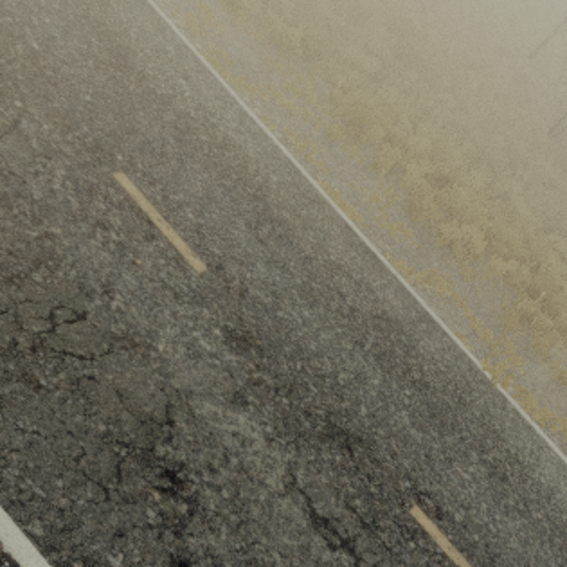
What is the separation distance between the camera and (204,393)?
6.55 meters

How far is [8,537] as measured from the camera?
15.9ft

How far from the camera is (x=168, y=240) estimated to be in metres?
7.75

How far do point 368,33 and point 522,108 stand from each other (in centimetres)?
756

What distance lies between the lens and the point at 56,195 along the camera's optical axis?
7305mm

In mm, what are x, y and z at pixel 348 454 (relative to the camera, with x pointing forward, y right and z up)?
(6994, 823, -2171)

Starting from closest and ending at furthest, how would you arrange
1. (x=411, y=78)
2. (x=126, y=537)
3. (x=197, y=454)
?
1. (x=126, y=537)
2. (x=197, y=454)
3. (x=411, y=78)

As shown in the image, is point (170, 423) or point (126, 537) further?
point (170, 423)

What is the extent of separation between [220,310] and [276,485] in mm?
2348

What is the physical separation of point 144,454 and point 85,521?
861 mm

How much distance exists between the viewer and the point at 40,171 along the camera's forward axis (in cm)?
741

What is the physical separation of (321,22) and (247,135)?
20.5 feet

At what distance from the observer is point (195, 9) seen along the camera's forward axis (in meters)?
12.5

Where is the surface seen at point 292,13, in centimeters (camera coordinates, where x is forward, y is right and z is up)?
(1480, 28, 639)

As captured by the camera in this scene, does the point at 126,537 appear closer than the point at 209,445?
Yes

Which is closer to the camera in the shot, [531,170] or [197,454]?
[197,454]

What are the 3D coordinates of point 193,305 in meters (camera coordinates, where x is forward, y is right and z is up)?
(7.28, -1.10, -0.31)

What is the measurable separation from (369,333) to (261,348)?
206 cm

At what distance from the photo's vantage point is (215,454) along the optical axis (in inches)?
242

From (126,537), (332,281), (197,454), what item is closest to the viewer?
(126,537)

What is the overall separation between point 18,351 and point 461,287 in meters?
8.32

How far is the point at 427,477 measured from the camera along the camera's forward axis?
7404mm

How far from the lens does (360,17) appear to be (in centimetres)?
1644
